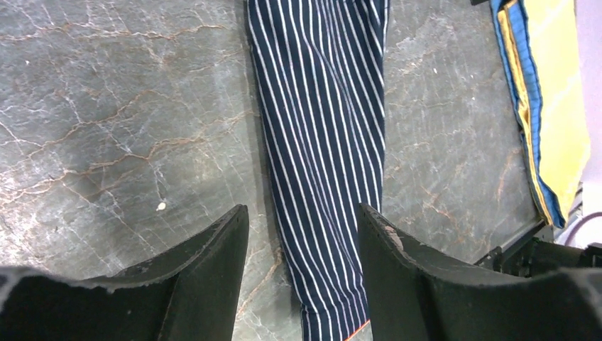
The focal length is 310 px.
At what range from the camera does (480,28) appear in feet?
1.12

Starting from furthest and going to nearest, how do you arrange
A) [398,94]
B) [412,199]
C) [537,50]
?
[537,50] → [412,199] → [398,94]

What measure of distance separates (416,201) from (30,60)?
0.28 meters

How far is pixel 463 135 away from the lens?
1.093 feet

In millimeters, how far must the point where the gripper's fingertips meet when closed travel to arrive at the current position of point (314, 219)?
49

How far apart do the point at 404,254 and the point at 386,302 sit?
19 mm

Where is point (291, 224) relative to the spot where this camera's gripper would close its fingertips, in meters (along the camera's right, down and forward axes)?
(-0.007, 0.015, 0.044)

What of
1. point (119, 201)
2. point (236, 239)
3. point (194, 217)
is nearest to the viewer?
point (236, 239)

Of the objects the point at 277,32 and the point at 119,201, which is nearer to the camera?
the point at 119,201

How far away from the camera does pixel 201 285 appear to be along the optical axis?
0.257 feet

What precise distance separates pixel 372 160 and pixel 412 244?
13.2 cm

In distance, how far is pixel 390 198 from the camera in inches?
10.47

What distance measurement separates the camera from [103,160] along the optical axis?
14.3 cm

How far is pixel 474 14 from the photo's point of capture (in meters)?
0.33

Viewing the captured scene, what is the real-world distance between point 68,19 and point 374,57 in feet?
0.57

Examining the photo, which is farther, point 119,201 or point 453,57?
point 453,57

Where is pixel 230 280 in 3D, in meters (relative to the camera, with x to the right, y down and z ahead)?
(-0.027, 0.039, 0.108)

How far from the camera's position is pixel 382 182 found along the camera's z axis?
242 millimetres

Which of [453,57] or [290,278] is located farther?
[453,57]

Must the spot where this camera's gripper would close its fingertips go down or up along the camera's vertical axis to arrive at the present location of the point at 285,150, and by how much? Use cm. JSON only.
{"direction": "up", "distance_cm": 3.1}

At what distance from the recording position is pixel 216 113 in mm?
173

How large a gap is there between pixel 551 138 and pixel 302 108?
1.412 feet

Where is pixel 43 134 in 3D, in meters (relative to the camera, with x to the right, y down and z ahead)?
(-0.112, -0.016, 0.130)

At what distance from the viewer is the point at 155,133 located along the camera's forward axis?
155mm

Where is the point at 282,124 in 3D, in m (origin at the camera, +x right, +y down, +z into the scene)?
(-0.014, -0.028, 0.187)

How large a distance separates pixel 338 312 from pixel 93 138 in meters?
0.18

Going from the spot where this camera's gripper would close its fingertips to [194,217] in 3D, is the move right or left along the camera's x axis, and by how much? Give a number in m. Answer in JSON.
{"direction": "left", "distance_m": 0.060}
